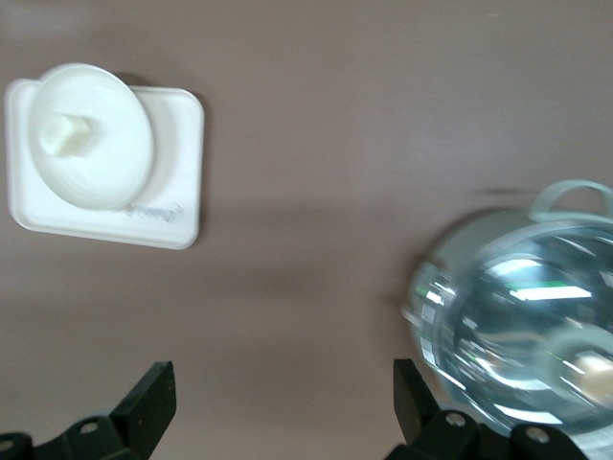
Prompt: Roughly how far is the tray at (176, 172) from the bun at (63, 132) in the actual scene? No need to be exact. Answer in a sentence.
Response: Going straight from the tray at (176, 172) to the bun at (63, 132) covers 16 cm.

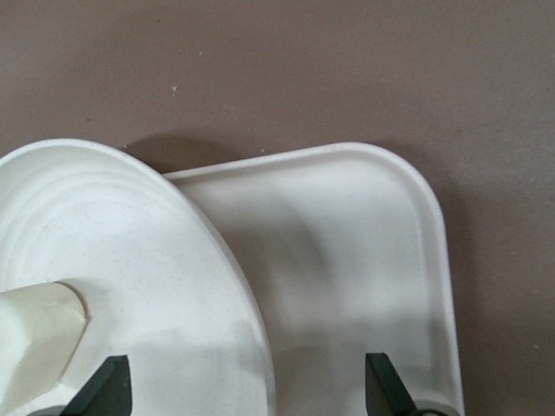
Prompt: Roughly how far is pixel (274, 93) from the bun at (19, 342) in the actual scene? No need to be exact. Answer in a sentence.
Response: Going straight from pixel (274, 93) to the bun at (19, 342) covers 16 cm.

